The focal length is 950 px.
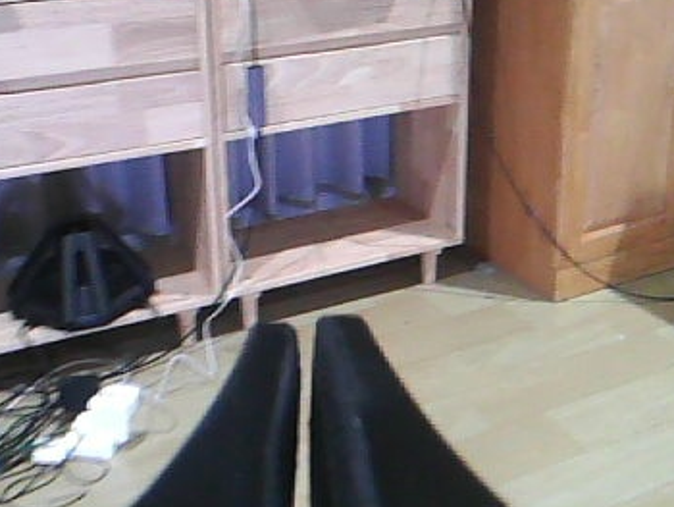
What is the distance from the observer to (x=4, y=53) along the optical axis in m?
1.578

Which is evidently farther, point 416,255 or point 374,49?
point 416,255

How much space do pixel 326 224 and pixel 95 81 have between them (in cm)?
76.4

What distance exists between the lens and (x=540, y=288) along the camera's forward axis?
218.5 cm

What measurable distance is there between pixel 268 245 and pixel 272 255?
0.059 metres

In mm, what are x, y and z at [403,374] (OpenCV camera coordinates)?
(128, 234, 1895)

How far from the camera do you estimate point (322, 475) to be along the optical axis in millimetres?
99

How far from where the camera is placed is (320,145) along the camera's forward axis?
2372 millimetres

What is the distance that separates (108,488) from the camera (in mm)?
1595

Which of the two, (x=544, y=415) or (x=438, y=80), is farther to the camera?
(x=438, y=80)

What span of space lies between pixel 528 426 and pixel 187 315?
0.709m

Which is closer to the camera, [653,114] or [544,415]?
[544,415]

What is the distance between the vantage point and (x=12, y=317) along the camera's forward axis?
188.3 cm

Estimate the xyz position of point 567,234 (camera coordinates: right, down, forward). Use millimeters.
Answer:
(498, -43, 2095)

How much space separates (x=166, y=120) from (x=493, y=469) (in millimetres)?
838

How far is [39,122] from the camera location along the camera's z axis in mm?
1650

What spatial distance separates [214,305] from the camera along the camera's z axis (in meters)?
2.051

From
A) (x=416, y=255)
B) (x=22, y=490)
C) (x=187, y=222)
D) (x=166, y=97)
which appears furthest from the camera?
(x=416, y=255)

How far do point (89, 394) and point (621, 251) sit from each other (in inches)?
47.19

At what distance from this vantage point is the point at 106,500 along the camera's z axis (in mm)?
1570

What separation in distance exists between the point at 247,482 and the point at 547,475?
1.612 m

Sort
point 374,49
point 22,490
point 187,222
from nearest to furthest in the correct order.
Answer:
point 22,490, point 374,49, point 187,222

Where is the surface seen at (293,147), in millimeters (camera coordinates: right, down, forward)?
(-106, -260, 2326)
